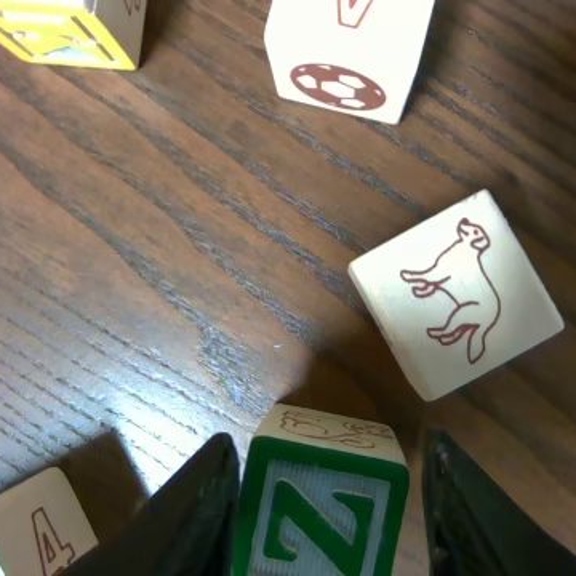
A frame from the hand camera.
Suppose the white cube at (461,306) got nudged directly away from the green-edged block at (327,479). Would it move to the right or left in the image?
right

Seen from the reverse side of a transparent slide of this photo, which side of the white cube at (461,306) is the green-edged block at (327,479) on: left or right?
right

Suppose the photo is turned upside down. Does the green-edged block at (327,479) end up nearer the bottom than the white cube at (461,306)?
no

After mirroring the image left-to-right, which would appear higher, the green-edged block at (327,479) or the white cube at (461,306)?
the white cube

